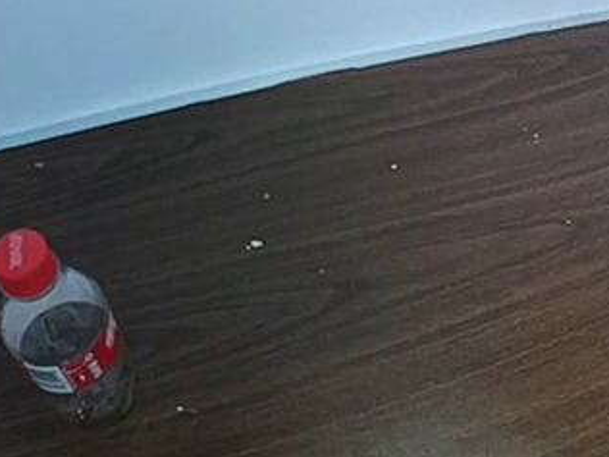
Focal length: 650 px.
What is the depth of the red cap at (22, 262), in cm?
31.1
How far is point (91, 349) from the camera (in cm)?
32.7
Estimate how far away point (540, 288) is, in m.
0.440
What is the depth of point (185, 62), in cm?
60.6
